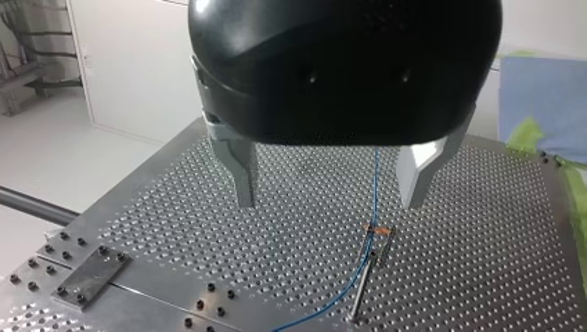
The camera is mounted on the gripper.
> how about the post at pixel <363, 287>, is it farther than 1 m from the camera
no
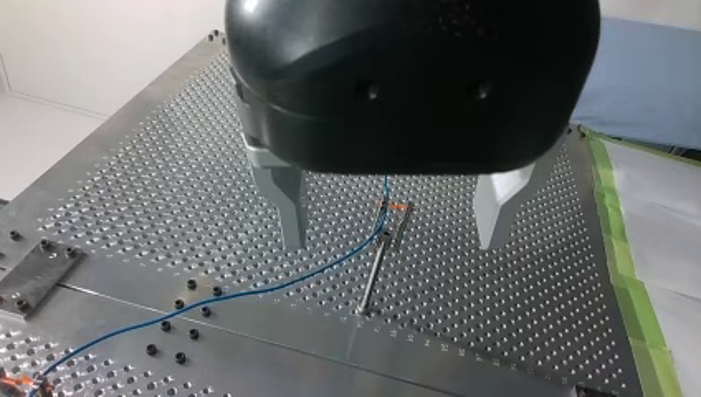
> how about point <660, 162>, is it farther than 2 m from the camera
no
